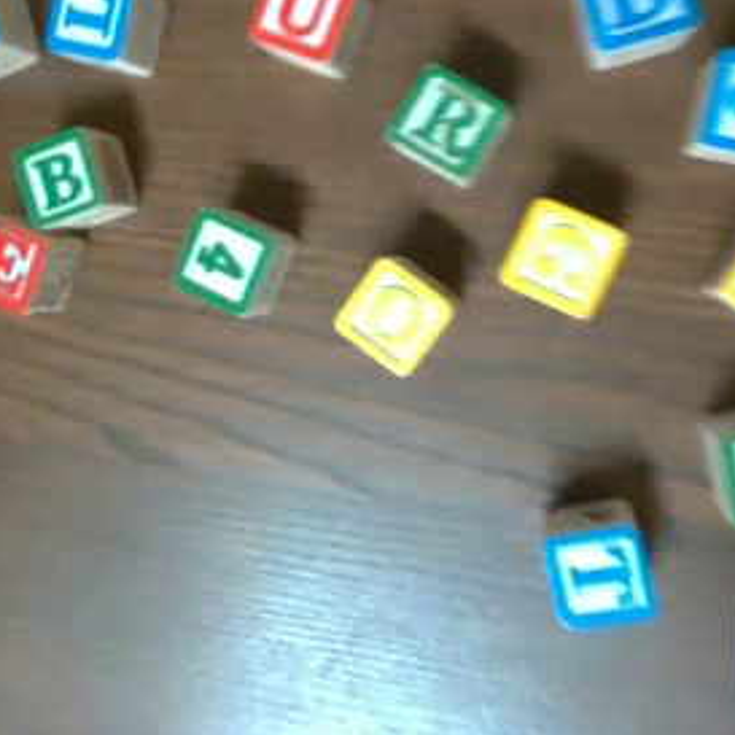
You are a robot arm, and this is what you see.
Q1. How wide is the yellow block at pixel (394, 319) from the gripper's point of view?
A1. Looks like 31 mm.

